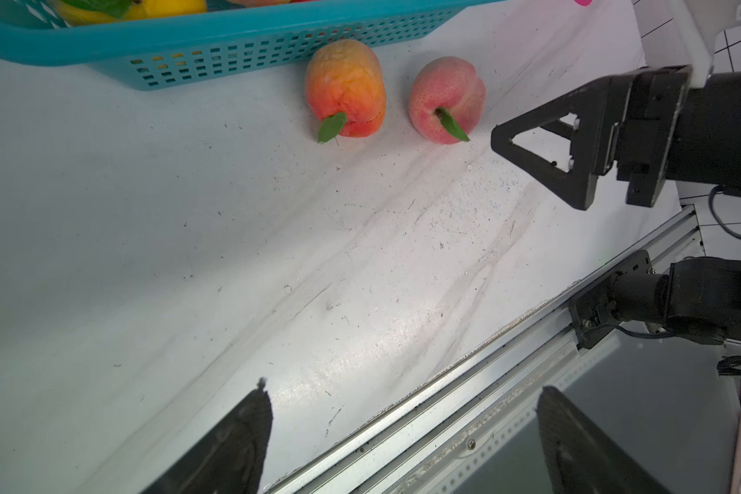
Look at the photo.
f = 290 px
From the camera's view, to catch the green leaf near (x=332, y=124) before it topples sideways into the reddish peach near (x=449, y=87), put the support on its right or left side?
Right
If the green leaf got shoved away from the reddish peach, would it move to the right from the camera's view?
No
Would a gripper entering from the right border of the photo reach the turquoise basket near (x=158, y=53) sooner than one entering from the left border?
No
